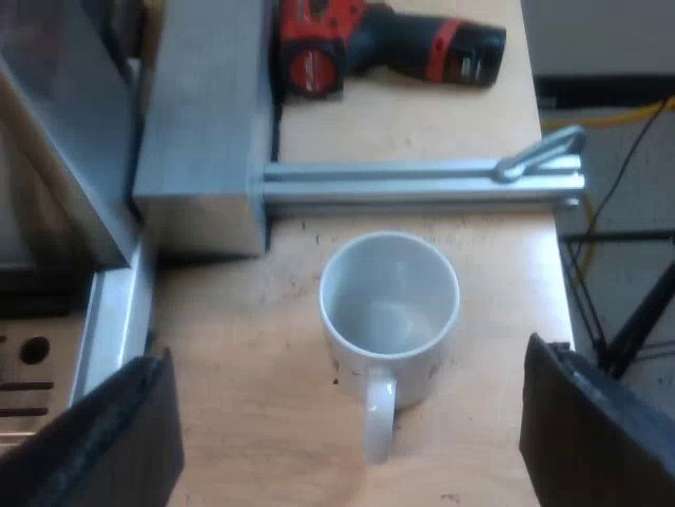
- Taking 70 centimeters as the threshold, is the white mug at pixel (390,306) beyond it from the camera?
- nope
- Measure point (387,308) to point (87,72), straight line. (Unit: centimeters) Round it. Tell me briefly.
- It comes to 24 centimeters.
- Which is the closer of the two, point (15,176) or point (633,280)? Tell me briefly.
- Should be point (15,176).
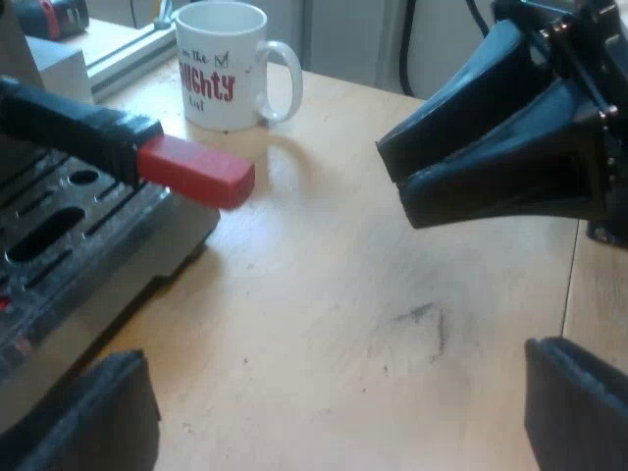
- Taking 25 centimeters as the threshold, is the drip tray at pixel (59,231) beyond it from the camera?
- yep
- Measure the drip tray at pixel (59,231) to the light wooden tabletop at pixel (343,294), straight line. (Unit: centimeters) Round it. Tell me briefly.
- It comes to 19 centimeters.
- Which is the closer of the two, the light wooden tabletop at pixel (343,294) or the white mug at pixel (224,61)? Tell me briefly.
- Should be the light wooden tabletop.
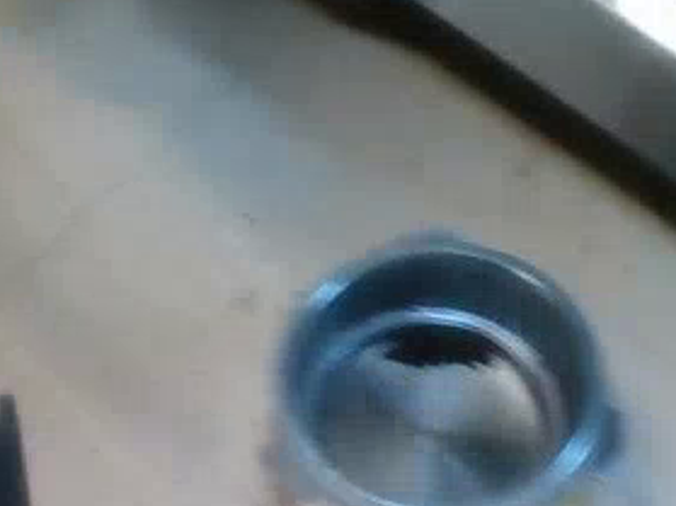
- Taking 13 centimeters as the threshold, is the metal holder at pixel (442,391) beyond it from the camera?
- yep
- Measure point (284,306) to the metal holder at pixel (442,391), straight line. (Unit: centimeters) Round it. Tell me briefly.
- It comes to 4 centimeters.
